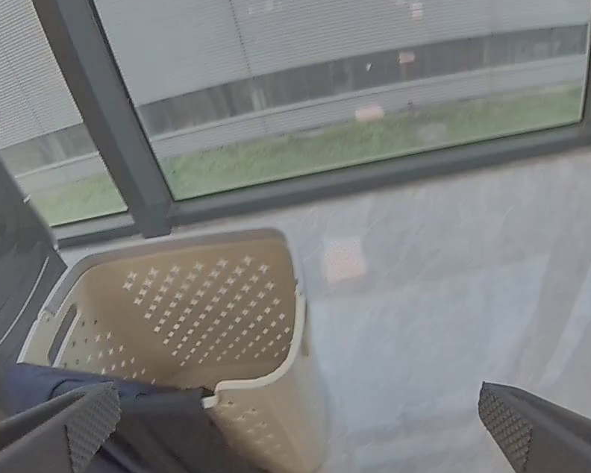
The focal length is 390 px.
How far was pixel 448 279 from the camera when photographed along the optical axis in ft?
2.79

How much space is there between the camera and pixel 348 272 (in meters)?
0.94

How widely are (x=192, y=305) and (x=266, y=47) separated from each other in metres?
0.70

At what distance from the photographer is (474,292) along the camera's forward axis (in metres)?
0.81

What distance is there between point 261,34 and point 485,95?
70.6 centimetres

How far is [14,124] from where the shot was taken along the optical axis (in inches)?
40.71

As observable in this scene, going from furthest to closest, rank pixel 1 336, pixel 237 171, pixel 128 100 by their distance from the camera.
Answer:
pixel 237 171, pixel 128 100, pixel 1 336

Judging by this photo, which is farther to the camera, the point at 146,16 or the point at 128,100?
the point at 128,100

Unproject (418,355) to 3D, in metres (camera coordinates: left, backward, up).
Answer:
(-0.239, -0.728, -0.234)

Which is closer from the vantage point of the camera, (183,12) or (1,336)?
(1,336)

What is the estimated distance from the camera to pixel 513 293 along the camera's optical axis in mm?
779

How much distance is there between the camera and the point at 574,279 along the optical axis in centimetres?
75.7

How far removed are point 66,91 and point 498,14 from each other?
1276 mm

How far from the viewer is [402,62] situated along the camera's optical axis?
100.7 cm

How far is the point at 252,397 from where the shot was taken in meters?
0.38

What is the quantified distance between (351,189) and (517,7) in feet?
2.41

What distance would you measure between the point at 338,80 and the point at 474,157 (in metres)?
0.49

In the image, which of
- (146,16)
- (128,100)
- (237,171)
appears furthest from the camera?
(237,171)

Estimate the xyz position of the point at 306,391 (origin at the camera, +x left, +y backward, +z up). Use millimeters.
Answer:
(-13, -455, -187)

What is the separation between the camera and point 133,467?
44.8 cm

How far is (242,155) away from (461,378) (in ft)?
2.82

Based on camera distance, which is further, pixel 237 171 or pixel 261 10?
pixel 237 171

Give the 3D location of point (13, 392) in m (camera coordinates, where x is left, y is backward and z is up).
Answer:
(0.346, -0.401, -0.202)
